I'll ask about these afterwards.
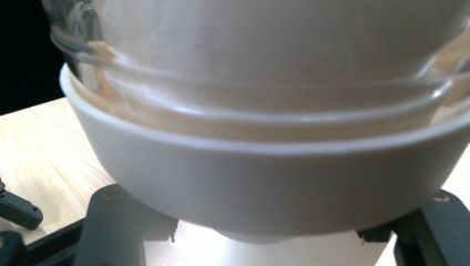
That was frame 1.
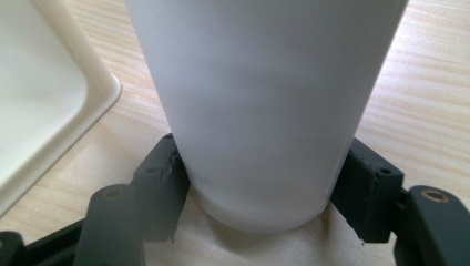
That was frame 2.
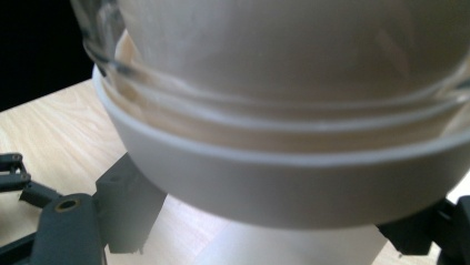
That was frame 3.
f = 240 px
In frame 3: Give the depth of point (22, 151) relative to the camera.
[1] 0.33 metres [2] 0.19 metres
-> [1] 0.33 metres
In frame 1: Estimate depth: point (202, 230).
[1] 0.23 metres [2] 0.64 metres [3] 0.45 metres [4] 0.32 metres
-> [1] 0.23 metres
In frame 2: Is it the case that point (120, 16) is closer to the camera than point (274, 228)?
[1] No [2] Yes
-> [1] No
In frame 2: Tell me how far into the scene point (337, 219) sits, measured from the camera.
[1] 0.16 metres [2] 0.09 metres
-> [2] 0.09 metres
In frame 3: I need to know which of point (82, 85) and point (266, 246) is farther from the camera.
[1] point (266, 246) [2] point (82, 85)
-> [2] point (82, 85)
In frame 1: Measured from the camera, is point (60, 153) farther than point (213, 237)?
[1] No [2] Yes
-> [2] Yes
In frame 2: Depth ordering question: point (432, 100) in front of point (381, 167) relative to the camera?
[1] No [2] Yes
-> [1] No
